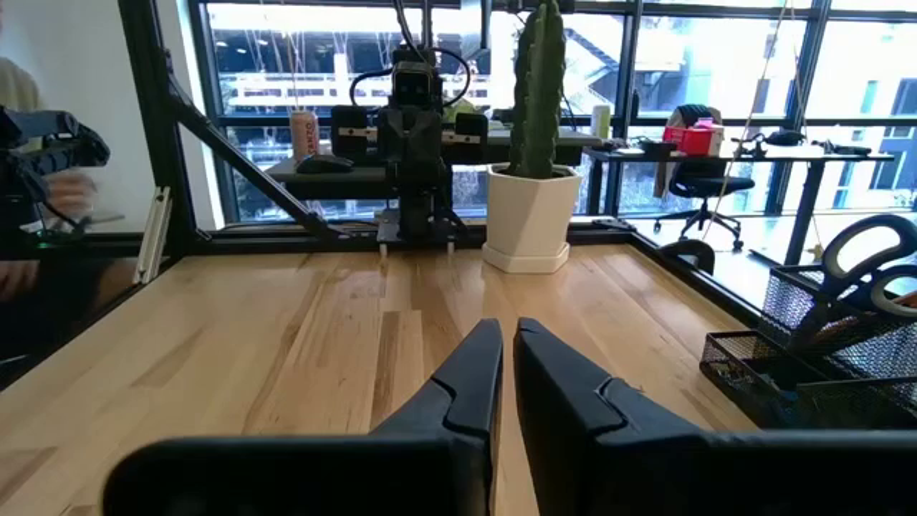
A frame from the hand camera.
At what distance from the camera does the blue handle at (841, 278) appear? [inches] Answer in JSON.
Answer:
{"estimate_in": 13.5}
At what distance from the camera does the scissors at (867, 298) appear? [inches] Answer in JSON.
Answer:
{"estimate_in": 13.1}
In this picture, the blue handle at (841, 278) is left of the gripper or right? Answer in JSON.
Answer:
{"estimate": "right"}
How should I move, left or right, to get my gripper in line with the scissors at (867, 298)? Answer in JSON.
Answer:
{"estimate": "right"}
